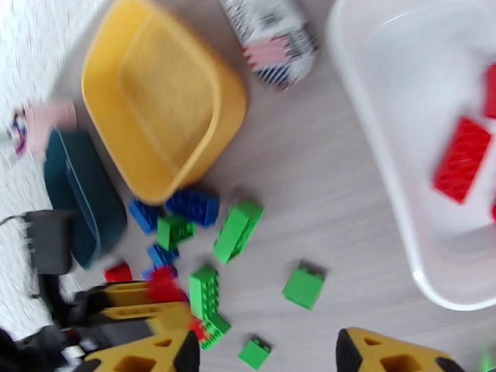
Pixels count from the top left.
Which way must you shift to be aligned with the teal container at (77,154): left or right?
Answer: left
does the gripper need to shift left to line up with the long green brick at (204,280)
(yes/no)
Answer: yes
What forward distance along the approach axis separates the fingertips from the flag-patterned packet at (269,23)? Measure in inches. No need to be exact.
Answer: 8 inches
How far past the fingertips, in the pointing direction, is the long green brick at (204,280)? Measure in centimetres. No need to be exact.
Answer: 19 centimetres
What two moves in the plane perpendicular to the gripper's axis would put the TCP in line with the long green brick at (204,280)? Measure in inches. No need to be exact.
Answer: left by 3 inches; down by 6 inches
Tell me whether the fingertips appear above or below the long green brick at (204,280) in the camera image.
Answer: below
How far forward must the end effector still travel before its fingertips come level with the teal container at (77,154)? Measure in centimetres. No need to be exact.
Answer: 31 centimetres
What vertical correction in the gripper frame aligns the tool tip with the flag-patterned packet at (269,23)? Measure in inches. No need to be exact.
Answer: up by 5 inches
